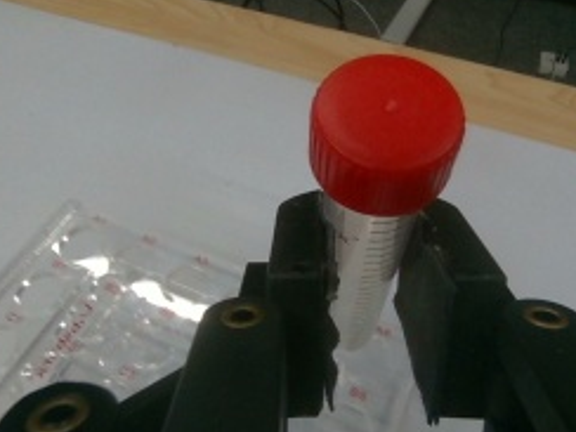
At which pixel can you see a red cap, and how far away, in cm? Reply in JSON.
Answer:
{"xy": [388, 133], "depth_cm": 5.8}

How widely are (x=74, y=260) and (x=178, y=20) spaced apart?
1.065 feet

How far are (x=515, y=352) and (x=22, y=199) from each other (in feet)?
1.029

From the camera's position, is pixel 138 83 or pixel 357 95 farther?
pixel 138 83

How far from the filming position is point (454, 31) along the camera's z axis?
1462 millimetres

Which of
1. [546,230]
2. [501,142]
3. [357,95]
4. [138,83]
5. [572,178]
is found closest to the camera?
[357,95]

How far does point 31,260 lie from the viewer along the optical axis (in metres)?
0.202

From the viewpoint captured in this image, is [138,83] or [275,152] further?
[138,83]

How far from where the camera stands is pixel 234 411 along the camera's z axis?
0.054 metres

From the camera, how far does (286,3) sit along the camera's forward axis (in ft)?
5.194

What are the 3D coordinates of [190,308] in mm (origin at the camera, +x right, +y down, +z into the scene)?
(-35, 33, 187)

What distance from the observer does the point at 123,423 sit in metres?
0.063

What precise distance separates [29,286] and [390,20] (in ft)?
4.918

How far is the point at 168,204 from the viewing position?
0.307m

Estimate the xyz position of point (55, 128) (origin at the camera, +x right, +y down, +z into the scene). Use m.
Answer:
(-0.156, -0.059, 0.351)

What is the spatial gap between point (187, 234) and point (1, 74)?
217 millimetres

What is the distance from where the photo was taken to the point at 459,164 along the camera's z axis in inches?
12.53

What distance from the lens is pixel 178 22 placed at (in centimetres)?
46.0
